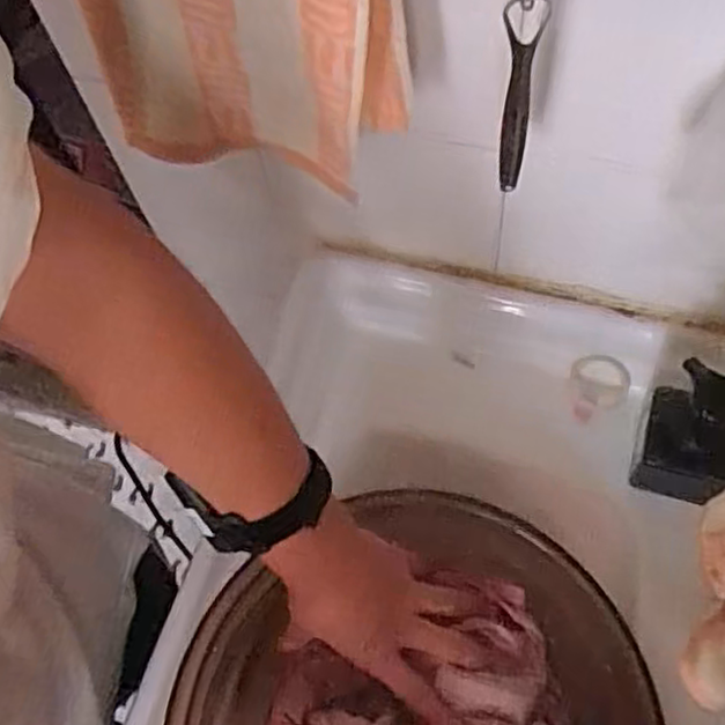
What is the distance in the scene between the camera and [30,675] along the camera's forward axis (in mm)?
470

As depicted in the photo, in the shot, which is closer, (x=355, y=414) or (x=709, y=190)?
(x=709, y=190)

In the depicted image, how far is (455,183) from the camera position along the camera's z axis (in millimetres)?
600

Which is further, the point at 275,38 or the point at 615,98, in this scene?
the point at 615,98

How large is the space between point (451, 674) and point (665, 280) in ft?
1.110

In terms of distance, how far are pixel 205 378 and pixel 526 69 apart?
9.12 inches

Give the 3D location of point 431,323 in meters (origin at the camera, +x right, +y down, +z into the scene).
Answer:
(0.062, -0.035, 0.707)

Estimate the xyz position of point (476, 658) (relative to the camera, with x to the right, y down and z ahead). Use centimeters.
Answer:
(8.4, 21.5, 59.4)

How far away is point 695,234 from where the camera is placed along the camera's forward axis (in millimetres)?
558

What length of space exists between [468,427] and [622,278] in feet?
0.610

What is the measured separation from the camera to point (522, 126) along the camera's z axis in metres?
0.435

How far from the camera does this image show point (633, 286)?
2.101 feet

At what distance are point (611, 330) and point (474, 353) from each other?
0.385 ft

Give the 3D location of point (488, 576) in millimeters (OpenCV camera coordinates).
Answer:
(98, 164, 626)

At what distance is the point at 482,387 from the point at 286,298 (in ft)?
0.644

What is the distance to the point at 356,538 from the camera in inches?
21.57

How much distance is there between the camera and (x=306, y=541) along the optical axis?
52.9cm

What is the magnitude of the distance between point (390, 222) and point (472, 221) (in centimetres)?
7.5

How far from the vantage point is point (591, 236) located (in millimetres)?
598

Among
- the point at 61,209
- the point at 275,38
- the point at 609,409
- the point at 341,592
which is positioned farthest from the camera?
the point at 609,409

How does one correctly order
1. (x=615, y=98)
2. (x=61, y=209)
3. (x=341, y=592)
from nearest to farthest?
(x=61, y=209), (x=615, y=98), (x=341, y=592)

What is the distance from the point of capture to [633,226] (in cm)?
57.2
